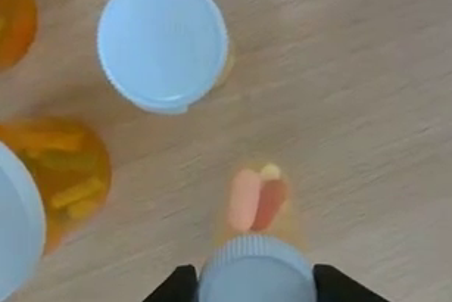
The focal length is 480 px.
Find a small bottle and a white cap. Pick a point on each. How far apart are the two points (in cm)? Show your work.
Small bottle: at (258, 282), depth ~ 9.7 cm
White cap: at (162, 44), depth ~ 9.7 cm
Difference in the image plane ~ 5.1 cm
Depth difference = 9.7 - 9.7 = 0.0 cm
Straight-line distance = sqrt(difference in the image plane**2 + depth difference**2) = sqrt(5.1**2 + 0.0**2) = 5.1 cm
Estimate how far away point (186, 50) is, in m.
0.097
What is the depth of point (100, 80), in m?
0.161
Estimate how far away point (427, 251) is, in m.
0.165
